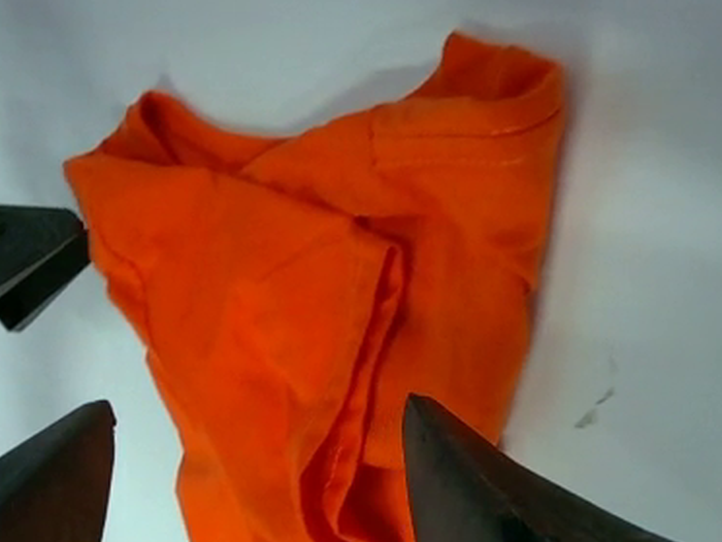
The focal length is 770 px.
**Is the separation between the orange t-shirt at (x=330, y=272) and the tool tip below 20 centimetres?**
yes

